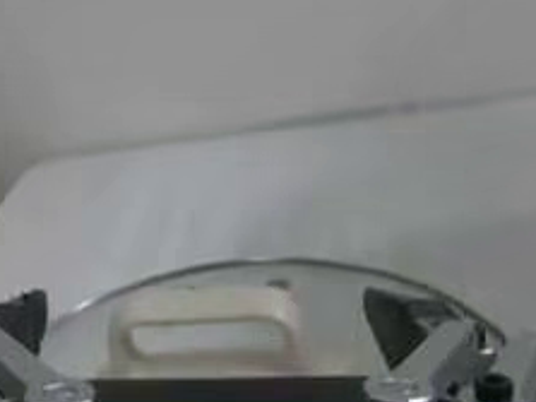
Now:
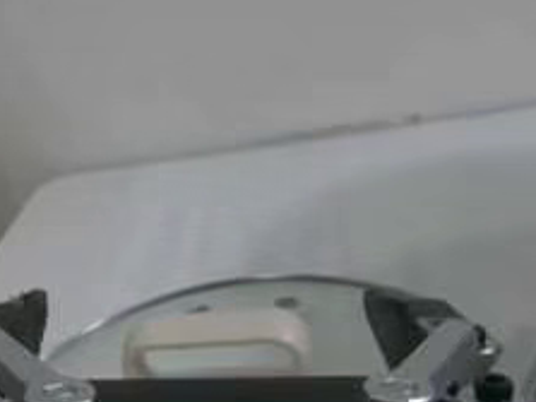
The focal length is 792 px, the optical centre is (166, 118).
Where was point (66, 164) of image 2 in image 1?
[55, 147]
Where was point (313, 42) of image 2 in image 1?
[308, 25]
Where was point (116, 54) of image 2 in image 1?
[108, 35]
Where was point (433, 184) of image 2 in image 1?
[428, 169]
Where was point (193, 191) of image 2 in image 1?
[184, 174]
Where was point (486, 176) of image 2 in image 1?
[482, 162]
